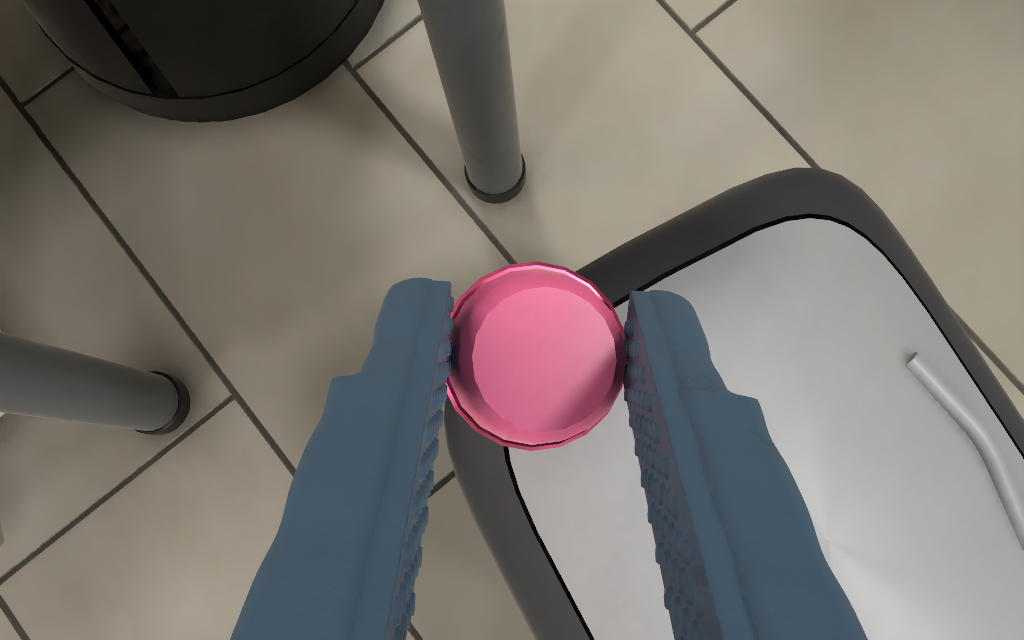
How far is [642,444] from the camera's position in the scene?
0.454 ft

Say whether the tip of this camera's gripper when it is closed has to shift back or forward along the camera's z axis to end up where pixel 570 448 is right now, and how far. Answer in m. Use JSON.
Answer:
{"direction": "forward", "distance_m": 0.231}

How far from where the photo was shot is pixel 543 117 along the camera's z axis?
0.97 meters

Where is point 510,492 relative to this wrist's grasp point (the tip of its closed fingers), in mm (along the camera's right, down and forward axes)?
(-5, 77, 251)

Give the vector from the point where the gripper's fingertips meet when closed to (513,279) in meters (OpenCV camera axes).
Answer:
(-0.004, -0.008, -0.010)

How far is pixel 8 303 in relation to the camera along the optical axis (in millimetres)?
959

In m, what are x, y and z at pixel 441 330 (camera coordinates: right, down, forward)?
(-0.011, 0.002, 0.146)

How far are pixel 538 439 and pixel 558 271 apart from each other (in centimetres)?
3.6

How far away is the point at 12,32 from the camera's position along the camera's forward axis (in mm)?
1013

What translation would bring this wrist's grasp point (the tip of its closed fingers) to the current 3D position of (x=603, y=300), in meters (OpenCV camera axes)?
(0.013, -0.005, 0.008)

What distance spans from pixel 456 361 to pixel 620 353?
1.11 inches

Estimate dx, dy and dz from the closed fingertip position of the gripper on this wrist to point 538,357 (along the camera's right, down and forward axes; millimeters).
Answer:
(0, 5, -15)

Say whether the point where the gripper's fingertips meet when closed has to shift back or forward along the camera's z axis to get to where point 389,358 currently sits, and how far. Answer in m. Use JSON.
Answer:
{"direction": "back", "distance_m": 0.034}

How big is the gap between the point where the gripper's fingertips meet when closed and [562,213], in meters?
0.79

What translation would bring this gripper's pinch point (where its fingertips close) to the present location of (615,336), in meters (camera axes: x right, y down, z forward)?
(0.013, 0.001, -0.013)

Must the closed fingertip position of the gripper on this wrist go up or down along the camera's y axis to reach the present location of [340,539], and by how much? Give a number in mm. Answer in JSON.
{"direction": "down", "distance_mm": 22}

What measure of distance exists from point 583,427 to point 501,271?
37 mm

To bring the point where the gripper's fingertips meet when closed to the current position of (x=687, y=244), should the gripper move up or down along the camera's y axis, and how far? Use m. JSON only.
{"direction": "up", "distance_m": 0.035}

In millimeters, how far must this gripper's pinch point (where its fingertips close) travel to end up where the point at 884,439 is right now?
265

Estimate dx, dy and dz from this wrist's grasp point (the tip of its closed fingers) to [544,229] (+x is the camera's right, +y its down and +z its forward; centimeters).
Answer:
(2.8, -9.4, 77.7)
